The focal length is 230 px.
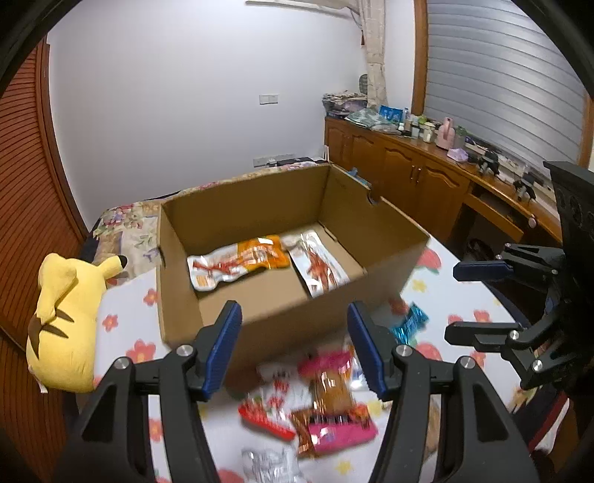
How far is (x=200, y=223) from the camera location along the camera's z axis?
34.9cm

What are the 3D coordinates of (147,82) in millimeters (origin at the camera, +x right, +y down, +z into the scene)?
(-1152, -1269, 1132)

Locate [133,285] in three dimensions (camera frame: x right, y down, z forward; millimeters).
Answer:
(-293, 70, 332)

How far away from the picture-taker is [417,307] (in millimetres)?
289

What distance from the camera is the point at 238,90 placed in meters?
1.539

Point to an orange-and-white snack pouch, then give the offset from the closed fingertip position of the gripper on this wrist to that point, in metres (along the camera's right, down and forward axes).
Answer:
[238, 262], offset (-0.092, -0.009, 0.228)

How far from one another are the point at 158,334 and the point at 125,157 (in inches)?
74.55

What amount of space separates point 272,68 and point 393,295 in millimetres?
2033

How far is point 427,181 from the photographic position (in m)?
1.251

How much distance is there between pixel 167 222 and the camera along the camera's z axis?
0.985 ft

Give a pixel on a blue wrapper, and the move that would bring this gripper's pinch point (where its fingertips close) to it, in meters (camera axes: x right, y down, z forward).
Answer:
[410,323], offset (0.159, 0.072, 0.143)

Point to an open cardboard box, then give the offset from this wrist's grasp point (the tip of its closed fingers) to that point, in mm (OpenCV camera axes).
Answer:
(386,227), offset (132, -63, 181)

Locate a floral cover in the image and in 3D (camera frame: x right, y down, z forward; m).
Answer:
[126, 223], at (-0.848, -0.116, 0.912)

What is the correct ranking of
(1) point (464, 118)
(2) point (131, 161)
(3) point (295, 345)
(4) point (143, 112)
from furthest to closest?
(2) point (131, 161), (4) point (143, 112), (1) point (464, 118), (3) point (295, 345)

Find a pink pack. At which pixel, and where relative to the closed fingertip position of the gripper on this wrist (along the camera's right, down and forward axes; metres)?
(334, 405), offset (0.040, 0.127, 0.059)

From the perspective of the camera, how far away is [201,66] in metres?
1.264

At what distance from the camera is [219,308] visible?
31.0 centimetres

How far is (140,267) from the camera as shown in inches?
28.32

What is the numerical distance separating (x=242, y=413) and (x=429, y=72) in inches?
87.28

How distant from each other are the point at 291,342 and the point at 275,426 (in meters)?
0.098

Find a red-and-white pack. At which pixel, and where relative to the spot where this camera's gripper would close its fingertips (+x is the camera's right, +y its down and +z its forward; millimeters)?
[267, 409], offset (-30, 140, 69)

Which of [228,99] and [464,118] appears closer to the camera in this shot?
[464,118]

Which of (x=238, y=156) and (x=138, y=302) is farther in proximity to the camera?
(x=238, y=156)
